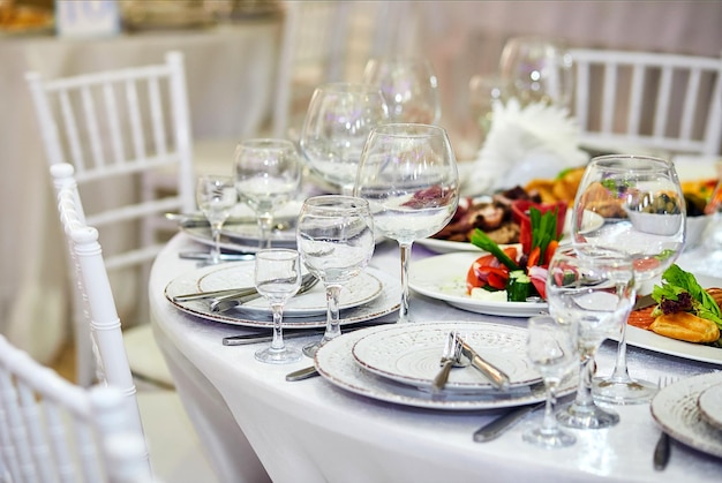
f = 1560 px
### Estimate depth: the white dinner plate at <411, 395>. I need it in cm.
142

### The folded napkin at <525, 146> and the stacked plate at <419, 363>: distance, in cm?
79

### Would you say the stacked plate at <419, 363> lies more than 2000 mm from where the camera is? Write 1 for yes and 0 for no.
0

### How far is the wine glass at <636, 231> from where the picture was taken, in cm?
153

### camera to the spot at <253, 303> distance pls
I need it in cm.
164

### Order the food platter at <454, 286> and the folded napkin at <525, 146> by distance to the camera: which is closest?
food platter

